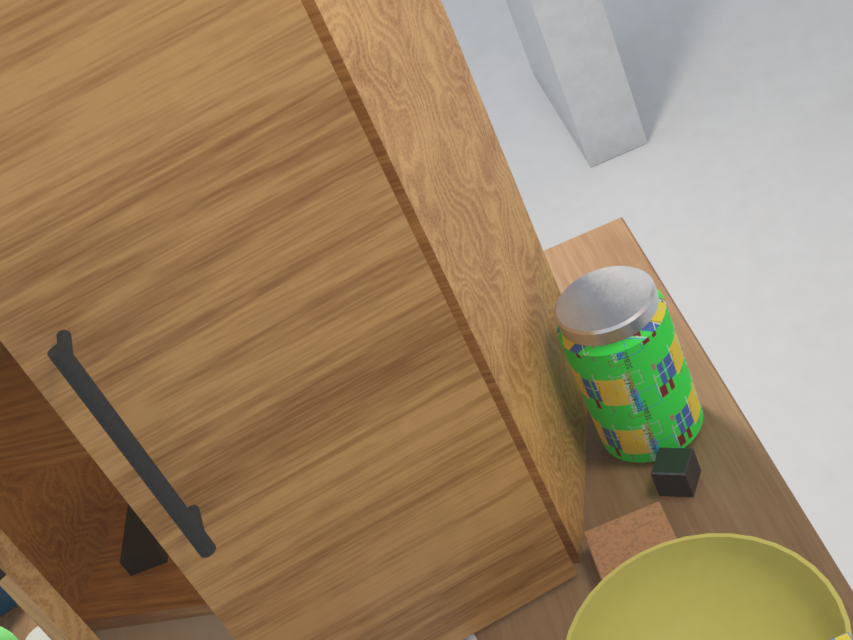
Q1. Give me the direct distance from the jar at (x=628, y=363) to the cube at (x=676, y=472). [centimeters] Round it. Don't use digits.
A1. nine centimetres

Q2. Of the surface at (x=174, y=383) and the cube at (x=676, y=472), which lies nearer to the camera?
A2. the surface at (x=174, y=383)

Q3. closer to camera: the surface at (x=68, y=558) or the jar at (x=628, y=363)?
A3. the jar at (x=628, y=363)

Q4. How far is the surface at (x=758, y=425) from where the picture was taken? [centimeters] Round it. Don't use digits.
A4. two hundred twenty centimetres

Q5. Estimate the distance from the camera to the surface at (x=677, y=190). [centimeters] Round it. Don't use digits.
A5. two hundred eighty-nine centimetres

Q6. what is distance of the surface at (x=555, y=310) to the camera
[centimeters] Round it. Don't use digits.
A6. eighty-eight centimetres

